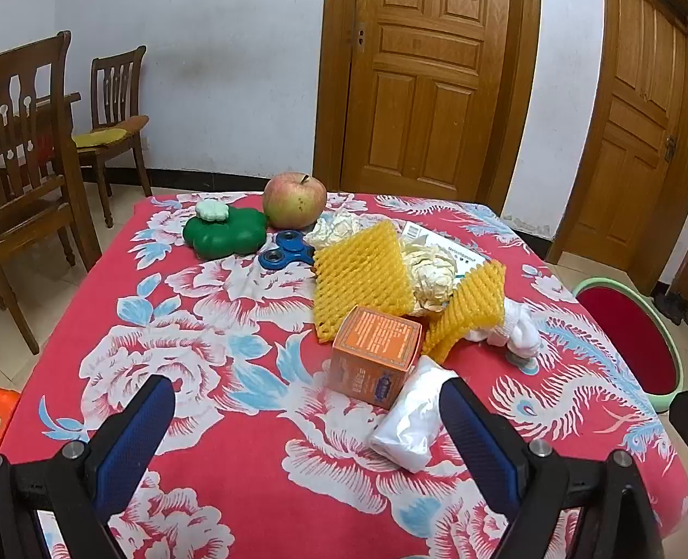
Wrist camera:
**Question:** Less than 30 centimetres from the camera: is that where the white bag at [413, 416] is?
A. No
B. Yes
**Answer:** B

**Question:** Say the depth of the red floral cloth at [231, 495].
A. 14.9 centimetres
B. 7.0 centimetres
**Answer:** A

**Question:** What's the camera's distance to the orange box at [375, 354]?
A. 33.6 centimetres
B. 6.4 centimetres
C. 11.1 centimetres
D. 19.3 centimetres
**Answer:** D

